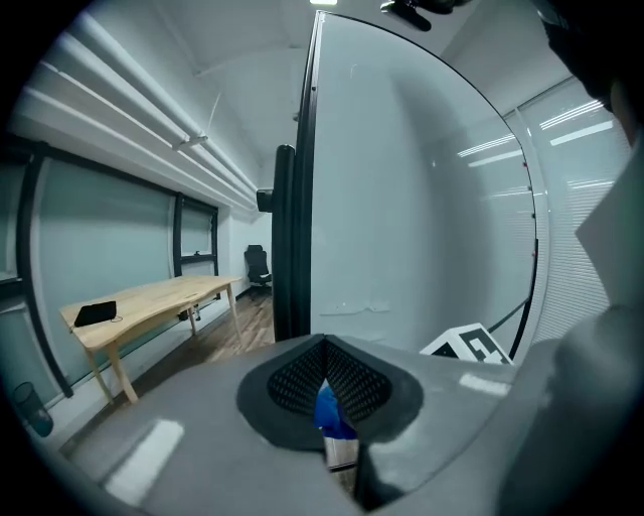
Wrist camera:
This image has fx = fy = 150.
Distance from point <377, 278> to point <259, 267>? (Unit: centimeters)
442.9
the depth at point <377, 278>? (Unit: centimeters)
18.8
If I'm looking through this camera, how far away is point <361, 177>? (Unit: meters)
0.173
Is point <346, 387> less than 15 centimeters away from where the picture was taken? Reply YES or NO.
YES
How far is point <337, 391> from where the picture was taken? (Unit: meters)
0.084
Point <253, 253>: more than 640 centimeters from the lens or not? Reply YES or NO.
NO
